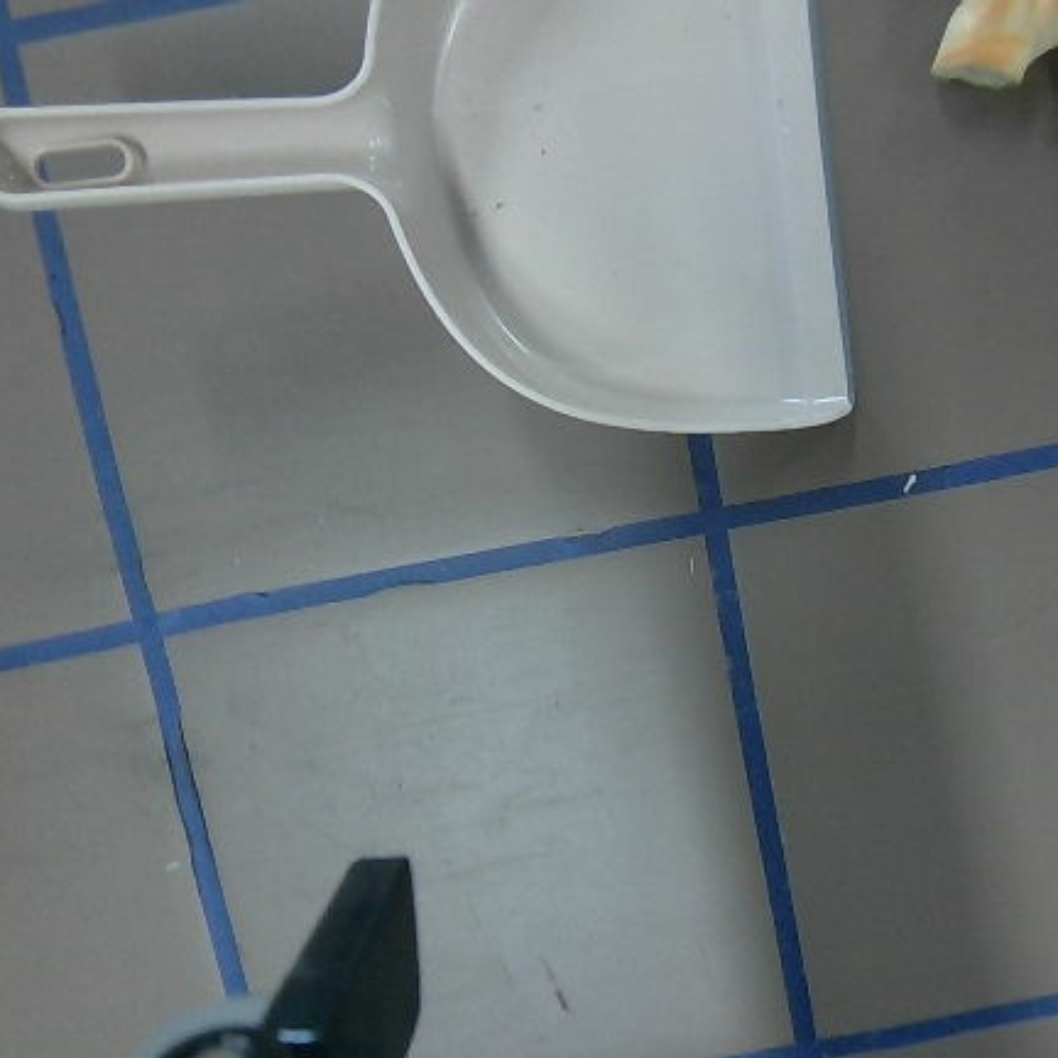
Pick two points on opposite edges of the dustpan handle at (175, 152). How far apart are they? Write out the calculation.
Physical size ~ 3.2 cm
Edges: (173, 105), (178, 200)
Apparent size = sqrt((178 - 173)**2 + (200 - 105)**2) = 95 px
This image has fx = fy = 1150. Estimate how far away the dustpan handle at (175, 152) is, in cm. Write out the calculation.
Distance = focal length * physical size / apparent size = 1150 * 3.2 / 95 = 38.7 cm
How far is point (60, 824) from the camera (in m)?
0.484
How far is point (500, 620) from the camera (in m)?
0.476
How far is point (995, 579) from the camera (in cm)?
47.9
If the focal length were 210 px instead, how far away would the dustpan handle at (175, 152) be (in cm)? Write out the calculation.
Distance = focal length * physical size / apparent size = 210 * 3.2 / 95 = 7.1 cm
